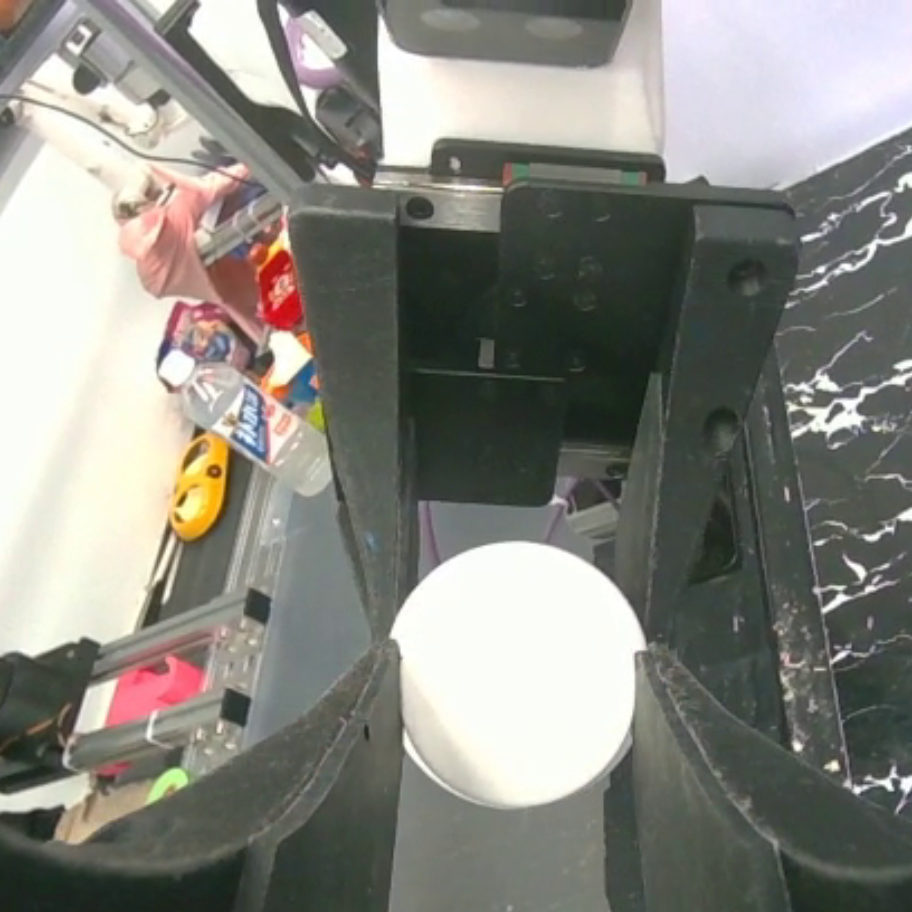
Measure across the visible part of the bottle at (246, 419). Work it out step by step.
True span: about 5.9 cm
Edge pixels: (230, 444), (264, 394)
Span in the image = sqrt((264 - 230)^2 + (444 - 394)^2) = 60 px
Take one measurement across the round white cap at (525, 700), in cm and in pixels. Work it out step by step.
True span: about 4.3 cm
Edge pixels: (506, 545), (539, 802)
Span in the image = sqrt((539 - 506)^2 + (802 - 545)^2) = 259 px
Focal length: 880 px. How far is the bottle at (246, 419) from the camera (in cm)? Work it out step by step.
Depth = focal length * true span / span in the image = 880 * 5.9 / 60 = 86.5 cm
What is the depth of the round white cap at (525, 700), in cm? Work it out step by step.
Depth = focal length * true span / span in the image = 880 * 4.3 / 259 = 14.6 cm
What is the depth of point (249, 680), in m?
0.850
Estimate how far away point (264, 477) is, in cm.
101.7
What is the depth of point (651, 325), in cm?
20.1
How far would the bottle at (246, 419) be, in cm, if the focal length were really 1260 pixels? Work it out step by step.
Depth = focal length * true span / span in the image = 1260 * 5.9 / 60 = 123.9 cm
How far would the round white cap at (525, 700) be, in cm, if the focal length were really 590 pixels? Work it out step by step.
Depth = focal length * true span / span in the image = 590 * 4.3 / 259 = 9.8 cm
